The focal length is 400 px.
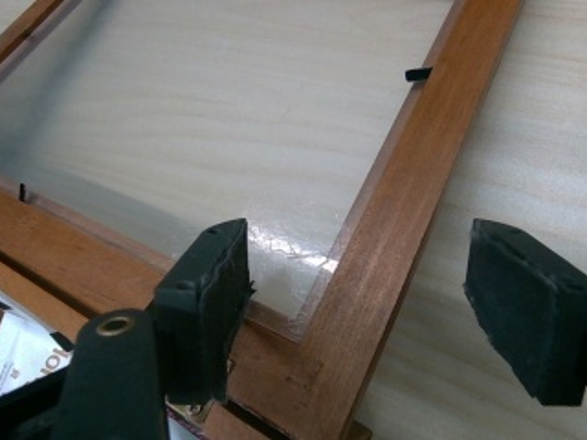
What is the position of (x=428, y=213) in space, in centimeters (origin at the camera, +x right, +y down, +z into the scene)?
(3.5, -0.2, 10.1)

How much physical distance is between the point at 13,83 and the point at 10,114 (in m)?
0.026

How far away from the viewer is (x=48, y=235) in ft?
0.463

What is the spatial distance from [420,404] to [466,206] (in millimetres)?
68

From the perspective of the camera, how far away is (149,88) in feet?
0.724

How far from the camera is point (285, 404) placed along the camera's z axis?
8.9 cm

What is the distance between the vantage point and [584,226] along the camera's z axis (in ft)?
0.392

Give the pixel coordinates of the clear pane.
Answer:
[228, 118]

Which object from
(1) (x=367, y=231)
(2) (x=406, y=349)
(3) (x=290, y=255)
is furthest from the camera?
(3) (x=290, y=255)

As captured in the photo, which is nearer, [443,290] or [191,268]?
[191,268]

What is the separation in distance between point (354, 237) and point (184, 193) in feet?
0.353

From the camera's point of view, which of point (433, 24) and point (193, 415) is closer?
point (193, 415)

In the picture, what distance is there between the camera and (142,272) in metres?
0.120

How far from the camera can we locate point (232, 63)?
0.665ft

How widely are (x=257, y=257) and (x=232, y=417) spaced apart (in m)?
0.076

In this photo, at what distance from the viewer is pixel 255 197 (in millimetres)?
171

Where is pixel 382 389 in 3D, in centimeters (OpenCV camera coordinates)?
(2.9, 5.6, 12.9)

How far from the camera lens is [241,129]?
0.612 feet
